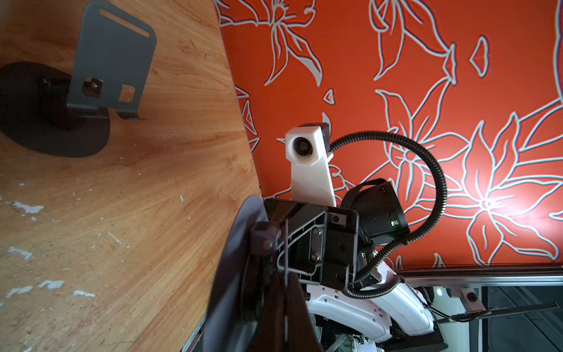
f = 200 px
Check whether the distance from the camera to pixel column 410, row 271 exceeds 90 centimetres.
Nope
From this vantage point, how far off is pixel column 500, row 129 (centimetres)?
About 50.1 centimetres.
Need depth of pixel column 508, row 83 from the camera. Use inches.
18.8 inches or so.
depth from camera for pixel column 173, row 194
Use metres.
It's roughly 0.306 metres from the lens.
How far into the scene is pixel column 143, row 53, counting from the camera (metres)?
Depth: 0.182 metres.
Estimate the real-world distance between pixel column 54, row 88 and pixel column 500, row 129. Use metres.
Around 0.827 metres, point to point.
